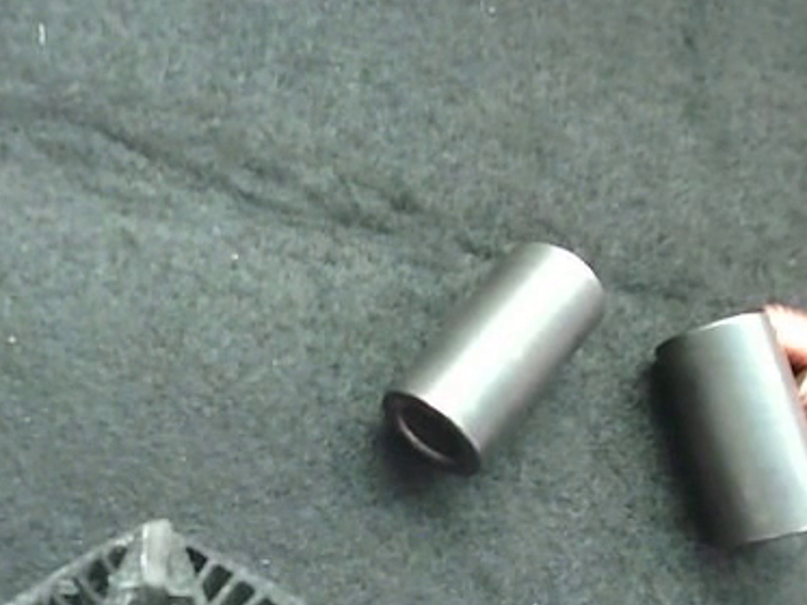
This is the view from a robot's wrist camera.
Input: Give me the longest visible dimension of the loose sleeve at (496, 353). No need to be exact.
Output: Estimated 4 cm.
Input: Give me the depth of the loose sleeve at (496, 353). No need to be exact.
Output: 13 cm.
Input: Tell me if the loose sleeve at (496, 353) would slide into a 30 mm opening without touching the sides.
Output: Yes
